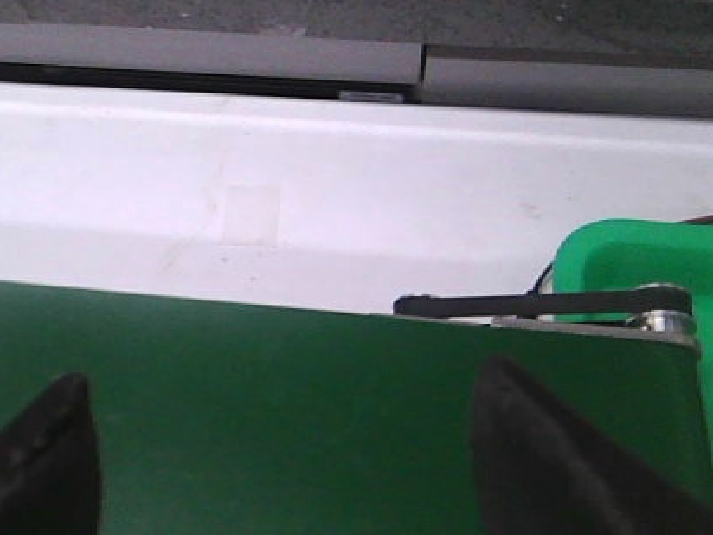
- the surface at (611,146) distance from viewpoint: 49.2 cm
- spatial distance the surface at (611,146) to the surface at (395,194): 12.6 cm
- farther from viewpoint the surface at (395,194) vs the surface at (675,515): The surface at (395,194)
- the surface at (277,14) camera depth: 44.0 cm
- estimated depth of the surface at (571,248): 41.4 cm
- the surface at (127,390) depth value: 33.2 cm
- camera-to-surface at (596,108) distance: 50.9 cm
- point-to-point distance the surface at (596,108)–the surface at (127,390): 32.2 cm
